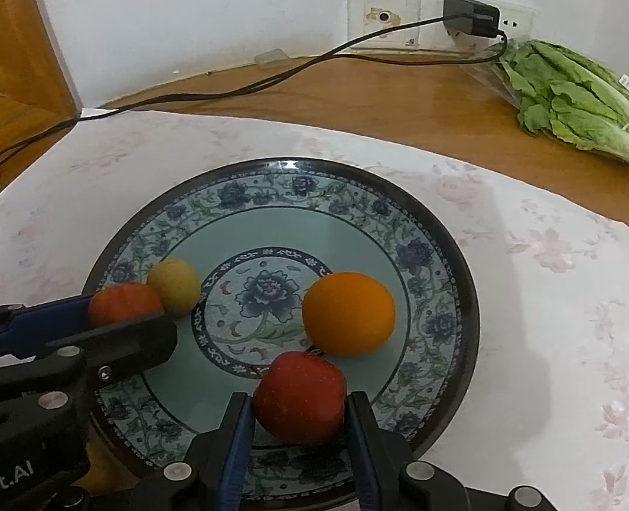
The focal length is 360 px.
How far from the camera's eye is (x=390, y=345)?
14.2cm

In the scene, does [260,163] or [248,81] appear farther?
[248,81]

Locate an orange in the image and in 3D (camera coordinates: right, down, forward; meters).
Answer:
(348, 313), at (0.012, 0.020, 0.125)

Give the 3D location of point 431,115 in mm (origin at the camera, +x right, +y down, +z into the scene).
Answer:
(100, -123, 288)

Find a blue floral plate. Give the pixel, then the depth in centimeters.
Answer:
[431,244], 16.5 centimeters

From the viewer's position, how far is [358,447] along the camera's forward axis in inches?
3.39

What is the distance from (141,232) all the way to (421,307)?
14.3 cm

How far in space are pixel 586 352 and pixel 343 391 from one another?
0.420 ft

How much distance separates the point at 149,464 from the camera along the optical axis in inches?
3.97

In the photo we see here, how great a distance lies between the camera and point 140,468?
0.322 ft

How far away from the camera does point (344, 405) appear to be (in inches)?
4.20

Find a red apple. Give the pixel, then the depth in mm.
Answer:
(301, 406), 101 mm

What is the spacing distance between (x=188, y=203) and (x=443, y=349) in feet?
0.484

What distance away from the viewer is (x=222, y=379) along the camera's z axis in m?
0.135

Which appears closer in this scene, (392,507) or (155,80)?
(392,507)

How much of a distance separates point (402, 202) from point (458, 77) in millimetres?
270

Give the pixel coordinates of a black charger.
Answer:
(469, 17)

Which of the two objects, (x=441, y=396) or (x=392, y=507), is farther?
(x=441, y=396)

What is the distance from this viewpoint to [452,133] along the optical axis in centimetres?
27.0

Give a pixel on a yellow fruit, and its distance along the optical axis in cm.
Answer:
[175,287], 14.1 cm

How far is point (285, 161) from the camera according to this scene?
20.1 cm

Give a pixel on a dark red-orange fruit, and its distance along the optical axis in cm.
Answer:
(124,303), 12.3 cm

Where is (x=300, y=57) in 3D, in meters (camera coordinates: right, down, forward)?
(-0.014, -0.237, 0.388)
